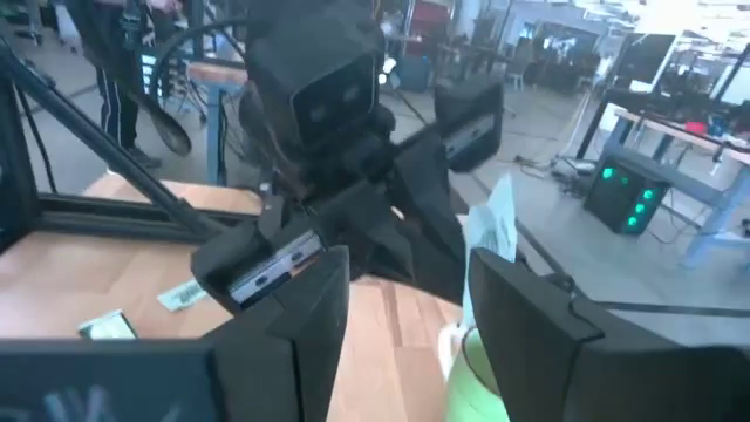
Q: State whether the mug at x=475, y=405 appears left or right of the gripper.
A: Right.
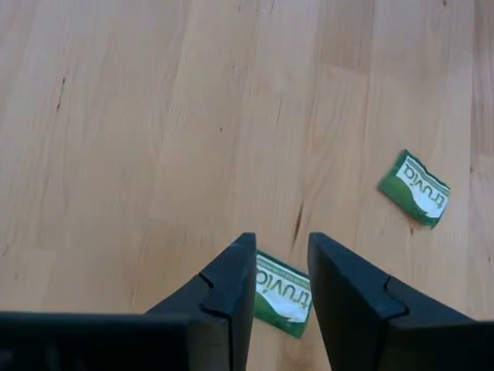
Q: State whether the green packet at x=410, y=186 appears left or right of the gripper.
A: Right.
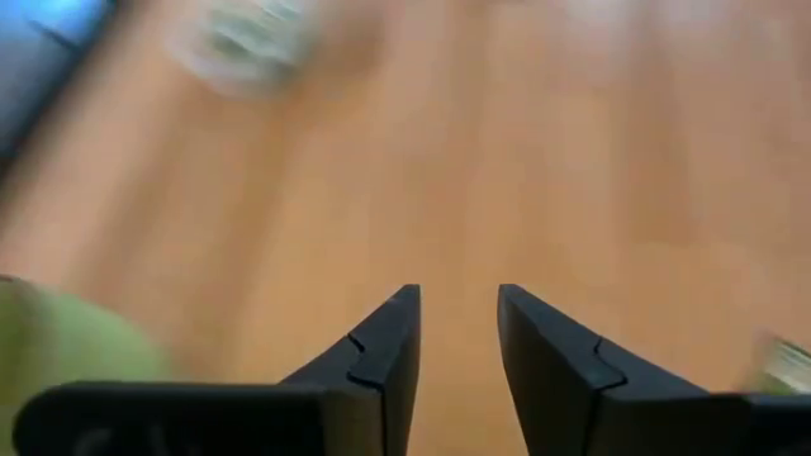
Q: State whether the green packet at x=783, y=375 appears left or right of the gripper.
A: Right.
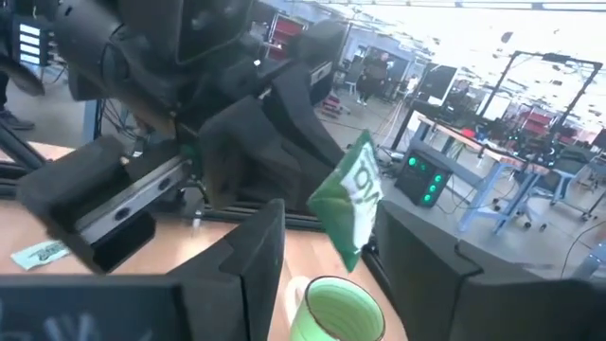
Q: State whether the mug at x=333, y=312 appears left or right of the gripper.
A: Right.
